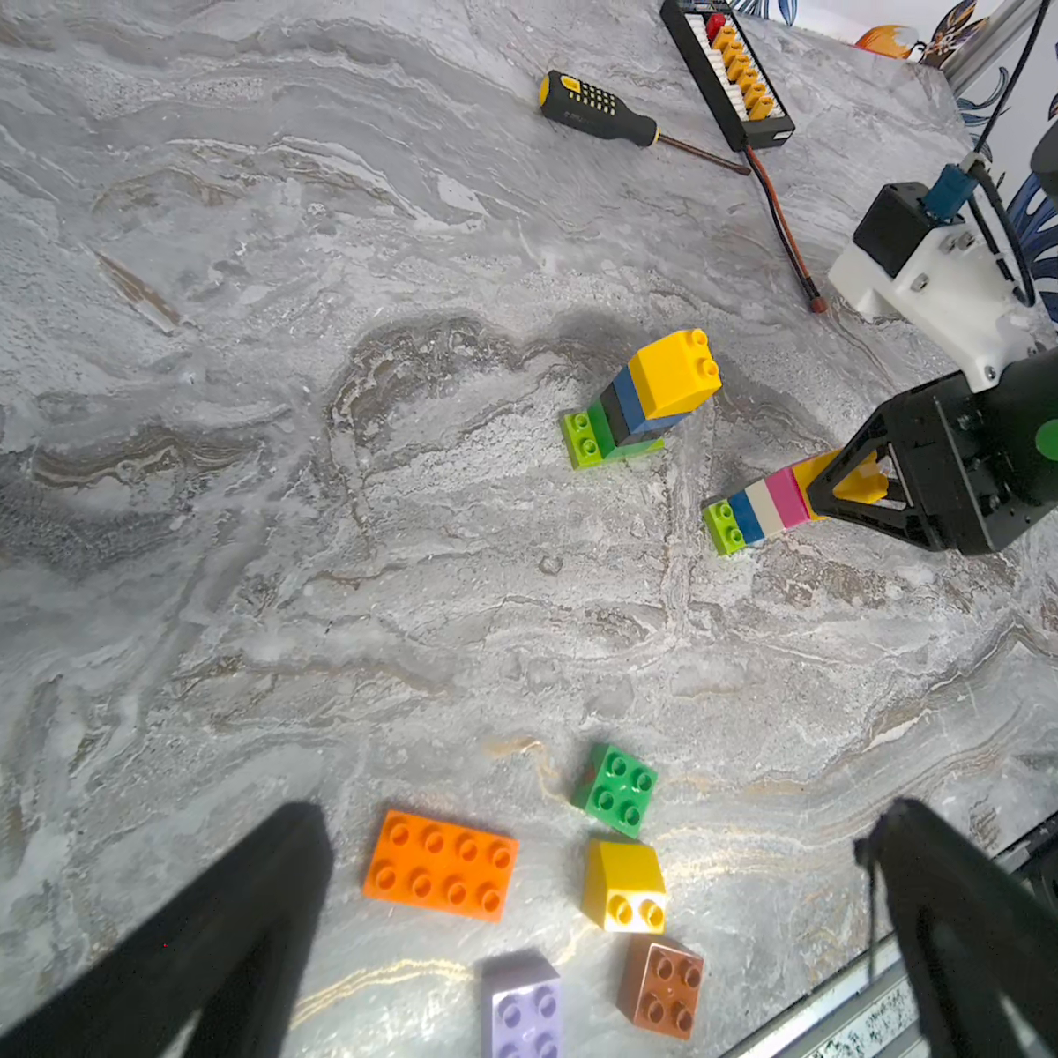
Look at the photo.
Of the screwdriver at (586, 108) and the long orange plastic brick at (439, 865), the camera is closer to the long orange plastic brick.
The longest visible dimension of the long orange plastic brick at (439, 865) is 63 millimetres.
